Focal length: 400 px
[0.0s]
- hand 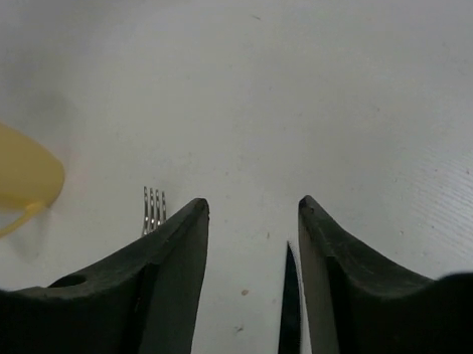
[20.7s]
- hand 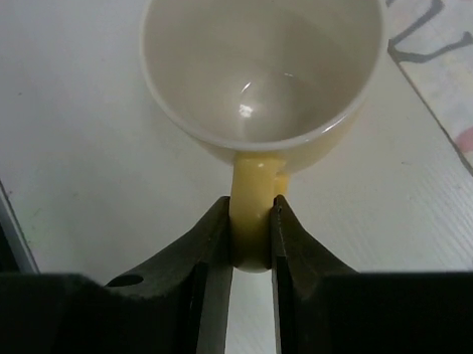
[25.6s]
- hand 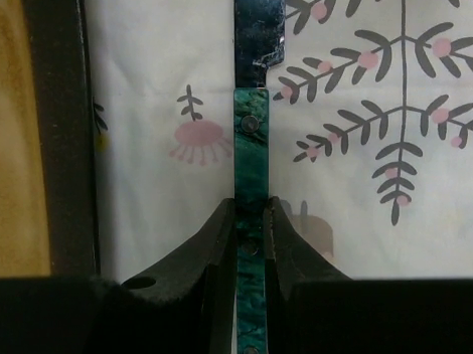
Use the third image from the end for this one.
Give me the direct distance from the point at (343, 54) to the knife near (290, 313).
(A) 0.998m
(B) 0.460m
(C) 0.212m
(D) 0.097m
C

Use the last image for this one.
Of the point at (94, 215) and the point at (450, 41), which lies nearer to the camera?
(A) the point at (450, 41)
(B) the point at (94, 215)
A

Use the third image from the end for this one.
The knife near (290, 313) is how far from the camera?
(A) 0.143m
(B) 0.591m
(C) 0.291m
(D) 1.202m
C

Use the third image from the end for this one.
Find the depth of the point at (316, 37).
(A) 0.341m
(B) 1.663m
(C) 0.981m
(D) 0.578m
A

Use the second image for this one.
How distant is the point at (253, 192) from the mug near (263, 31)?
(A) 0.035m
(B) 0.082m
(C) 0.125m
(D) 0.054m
B

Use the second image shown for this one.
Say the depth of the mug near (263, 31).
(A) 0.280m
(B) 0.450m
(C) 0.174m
C

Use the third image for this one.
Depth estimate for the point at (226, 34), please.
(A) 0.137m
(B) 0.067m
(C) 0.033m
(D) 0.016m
A

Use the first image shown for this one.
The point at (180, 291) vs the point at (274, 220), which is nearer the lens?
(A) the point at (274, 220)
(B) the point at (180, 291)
B

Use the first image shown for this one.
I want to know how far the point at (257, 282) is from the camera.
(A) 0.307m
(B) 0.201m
A

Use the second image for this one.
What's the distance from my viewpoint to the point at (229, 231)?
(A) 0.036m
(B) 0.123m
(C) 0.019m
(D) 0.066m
B

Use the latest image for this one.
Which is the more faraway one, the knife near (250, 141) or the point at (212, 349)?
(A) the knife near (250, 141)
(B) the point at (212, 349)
A

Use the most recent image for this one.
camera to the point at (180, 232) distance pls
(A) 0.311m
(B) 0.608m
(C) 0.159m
C

